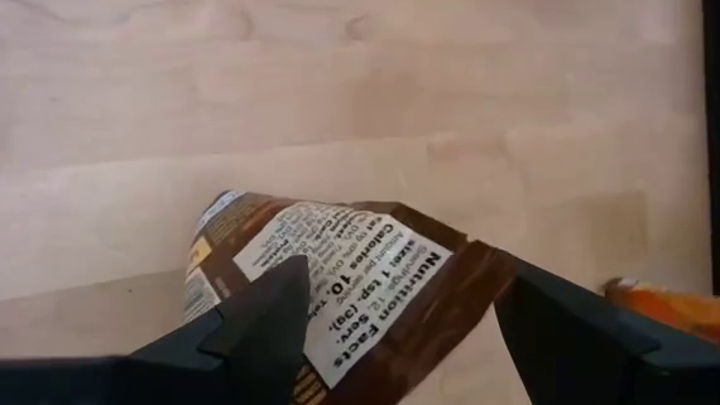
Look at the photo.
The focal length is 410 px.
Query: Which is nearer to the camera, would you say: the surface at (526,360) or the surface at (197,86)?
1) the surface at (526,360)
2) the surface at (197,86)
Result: 1)
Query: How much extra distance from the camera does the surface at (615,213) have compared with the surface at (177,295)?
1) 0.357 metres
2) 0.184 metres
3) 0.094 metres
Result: 3)
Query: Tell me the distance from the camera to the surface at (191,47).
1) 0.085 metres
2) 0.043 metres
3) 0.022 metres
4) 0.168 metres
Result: 4)
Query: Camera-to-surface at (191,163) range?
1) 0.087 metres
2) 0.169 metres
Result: 2)
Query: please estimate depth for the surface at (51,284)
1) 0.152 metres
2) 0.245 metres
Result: 1)
